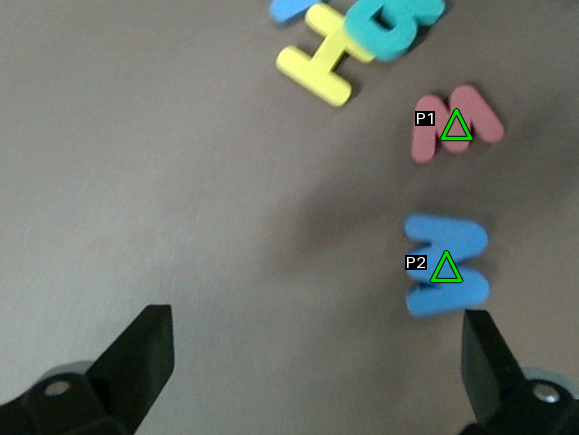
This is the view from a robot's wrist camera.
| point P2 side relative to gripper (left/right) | Right |
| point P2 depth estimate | 190 mm |
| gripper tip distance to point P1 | 91 mm |
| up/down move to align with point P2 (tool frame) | Up by 14 mm |
